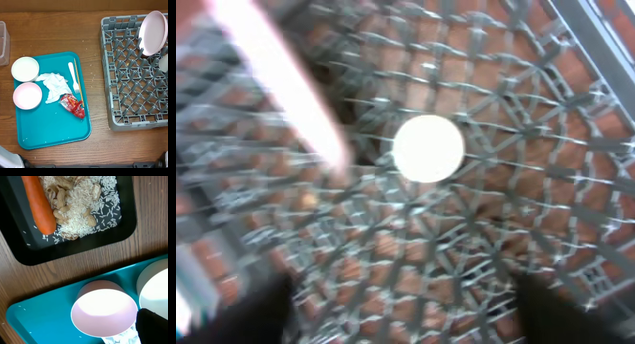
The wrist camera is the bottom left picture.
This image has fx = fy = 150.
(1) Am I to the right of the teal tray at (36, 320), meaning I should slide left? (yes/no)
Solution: Yes.
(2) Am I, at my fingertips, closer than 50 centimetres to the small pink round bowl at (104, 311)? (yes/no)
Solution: Yes.
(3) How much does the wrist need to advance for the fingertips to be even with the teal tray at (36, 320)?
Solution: 7 inches.
